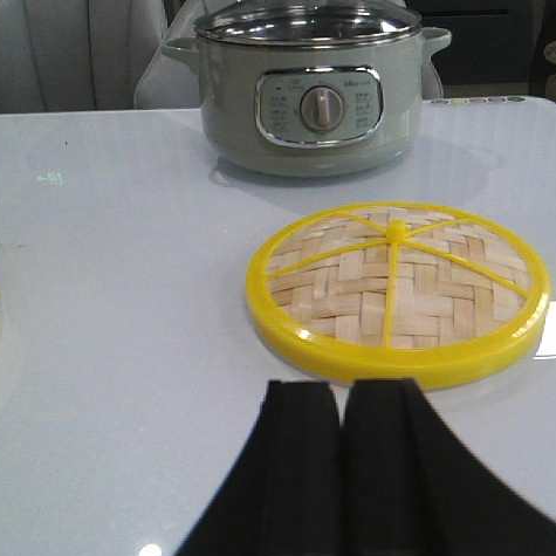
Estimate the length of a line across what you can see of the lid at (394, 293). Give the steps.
Actual size ≈ 20.7 cm
Endpoints: (246, 282), (547, 305)
Size in pixels = √((547 − 246)² + (305 − 282)²) = 302 px
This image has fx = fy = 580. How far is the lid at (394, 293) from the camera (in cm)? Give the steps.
Depth = focal length × actual size ÷ size in pixels = 580 × 20.7 ÷ 302 = 39.8 cm
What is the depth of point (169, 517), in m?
0.276
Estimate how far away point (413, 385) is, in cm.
11.0
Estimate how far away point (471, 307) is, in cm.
37.0
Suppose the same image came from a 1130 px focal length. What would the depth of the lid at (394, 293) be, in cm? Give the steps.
Depth = focal length × actual size ÷ size in pixels = 1130 × 20.7 ÷ 302 = 77.5 cm
